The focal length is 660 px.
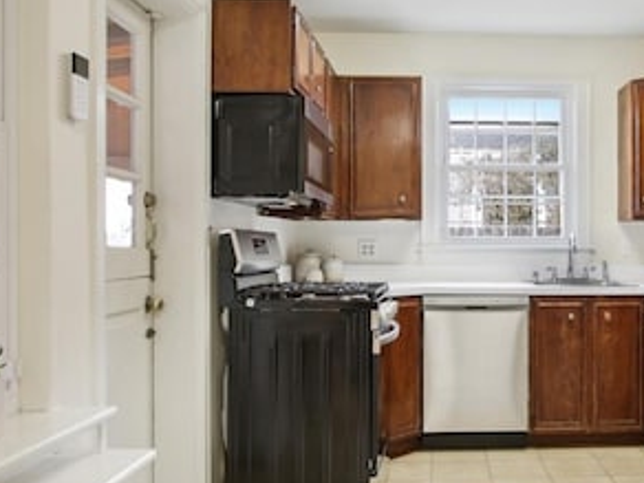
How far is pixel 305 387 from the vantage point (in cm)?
285

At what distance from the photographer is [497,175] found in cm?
452

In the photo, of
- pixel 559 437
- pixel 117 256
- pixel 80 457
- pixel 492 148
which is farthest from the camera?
pixel 492 148

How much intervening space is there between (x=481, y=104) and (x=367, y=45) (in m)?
0.89

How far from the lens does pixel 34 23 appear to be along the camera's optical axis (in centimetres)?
178

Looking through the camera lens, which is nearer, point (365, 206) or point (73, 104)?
point (73, 104)

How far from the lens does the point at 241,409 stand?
2.91 meters

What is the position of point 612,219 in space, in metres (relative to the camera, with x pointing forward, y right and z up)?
(4.31, 2.02, 0.15)

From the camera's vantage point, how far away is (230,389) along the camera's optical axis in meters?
2.93

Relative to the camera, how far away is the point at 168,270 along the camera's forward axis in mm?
2844

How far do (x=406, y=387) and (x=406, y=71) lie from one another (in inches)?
84.5

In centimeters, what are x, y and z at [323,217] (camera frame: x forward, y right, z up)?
(424, 3, 15)

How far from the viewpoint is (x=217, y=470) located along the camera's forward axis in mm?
3023

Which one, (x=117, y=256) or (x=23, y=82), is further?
(x=117, y=256)

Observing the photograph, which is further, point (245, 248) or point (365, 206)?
point (365, 206)

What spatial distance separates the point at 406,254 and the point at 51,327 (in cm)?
299

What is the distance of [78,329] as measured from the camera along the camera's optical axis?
190 centimetres

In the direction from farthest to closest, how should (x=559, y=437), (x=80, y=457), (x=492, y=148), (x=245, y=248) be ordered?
(x=492, y=148), (x=559, y=437), (x=245, y=248), (x=80, y=457)

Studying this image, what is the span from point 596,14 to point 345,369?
276 cm

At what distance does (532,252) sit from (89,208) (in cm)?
319

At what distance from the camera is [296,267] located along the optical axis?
14.3ft

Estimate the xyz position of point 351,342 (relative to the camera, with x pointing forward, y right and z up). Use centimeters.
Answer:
(281, 14, -43)

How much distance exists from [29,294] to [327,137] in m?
2.15
